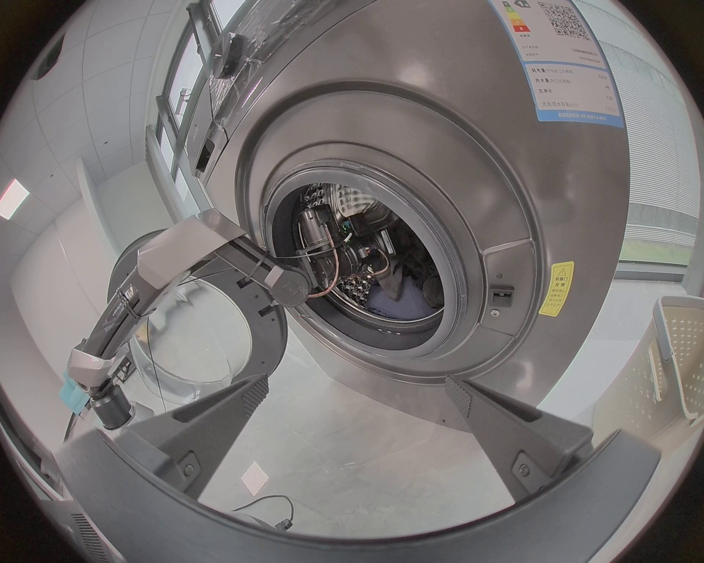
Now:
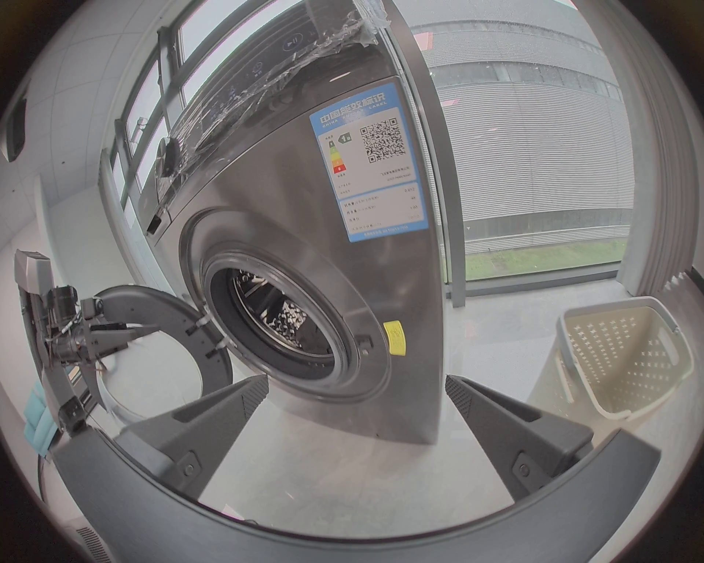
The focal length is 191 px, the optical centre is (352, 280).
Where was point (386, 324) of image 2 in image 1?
[555, 267]
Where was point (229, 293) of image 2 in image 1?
[292, 236]
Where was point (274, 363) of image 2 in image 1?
[340, 326]
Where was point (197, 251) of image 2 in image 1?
[261, 172]
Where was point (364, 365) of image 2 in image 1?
[481, 331]
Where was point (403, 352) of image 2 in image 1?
[556, 312]
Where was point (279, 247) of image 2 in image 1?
[404, 136]
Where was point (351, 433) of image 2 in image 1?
[407, 414]
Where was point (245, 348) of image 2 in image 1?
[306, 307]
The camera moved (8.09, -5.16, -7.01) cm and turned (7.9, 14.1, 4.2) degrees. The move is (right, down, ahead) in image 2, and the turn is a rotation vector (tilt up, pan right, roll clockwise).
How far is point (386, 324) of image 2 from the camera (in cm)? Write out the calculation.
In image 1: (555, 267)
Lens distortion: too large to triangulate
Estimated depth ~ 20.2 cm
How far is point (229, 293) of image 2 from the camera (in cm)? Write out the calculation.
In image 1: (292, 236)
Lens distortion: too large to triangulate
Estimated depth ~ 38.6 cm
